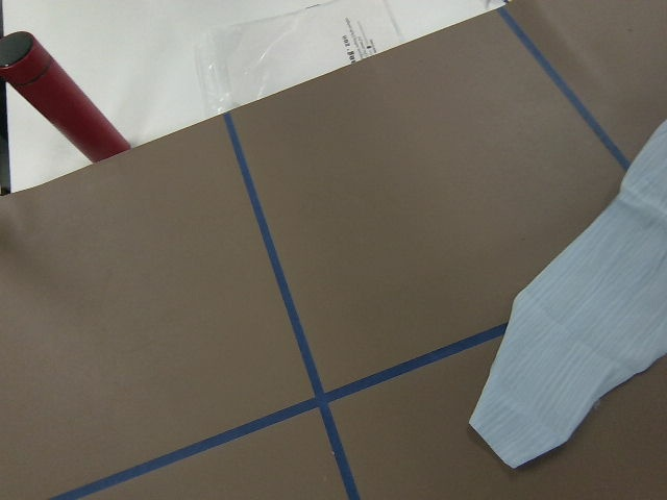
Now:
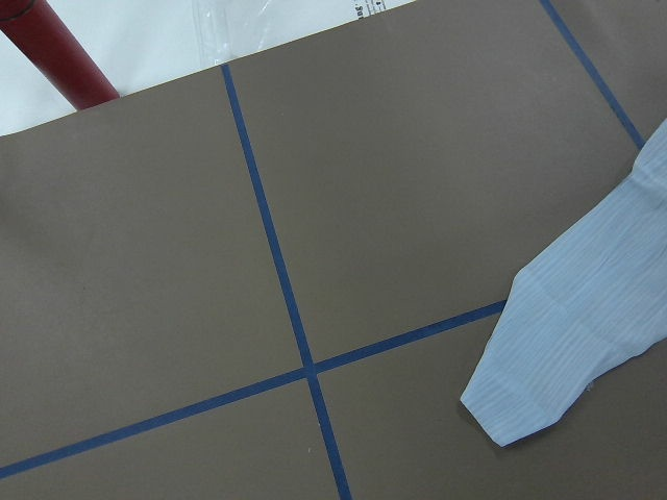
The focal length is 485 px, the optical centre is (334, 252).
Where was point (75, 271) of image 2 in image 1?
[93, 315]
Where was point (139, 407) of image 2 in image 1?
[157, 445]
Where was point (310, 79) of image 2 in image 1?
[308, 122]
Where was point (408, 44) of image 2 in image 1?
[399, 84]
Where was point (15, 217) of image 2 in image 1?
[35, 266]
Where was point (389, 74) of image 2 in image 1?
[383, 113]
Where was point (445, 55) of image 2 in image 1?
[435, 93]
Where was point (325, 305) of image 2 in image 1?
[333, 336]
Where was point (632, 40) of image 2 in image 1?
[611, 68]
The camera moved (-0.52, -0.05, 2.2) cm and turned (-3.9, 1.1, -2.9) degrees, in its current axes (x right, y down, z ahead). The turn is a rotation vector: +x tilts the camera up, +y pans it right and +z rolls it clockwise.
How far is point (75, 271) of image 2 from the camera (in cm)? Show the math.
In image 1: (93, 315)
Lens distortion: small
Corrected for the turn = (93, 315) rotated by (3.9, -1.1, 2.9) degrees = (81, 270)
Shift in x = 81 - 75 = 6 px, too small to triangulate
Depth ~ 53.1 cm
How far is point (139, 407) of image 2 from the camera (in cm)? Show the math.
In image 1: (157, 445)
Lens distortion: small
Corrected for the turn = (157, 445) rotated by (3.9, -1.1, 2.9) degrees = (142, 400)
Shift in y = 400 - 407 = -7 px, too small to triangulate
Depth ~ 47.1 cm
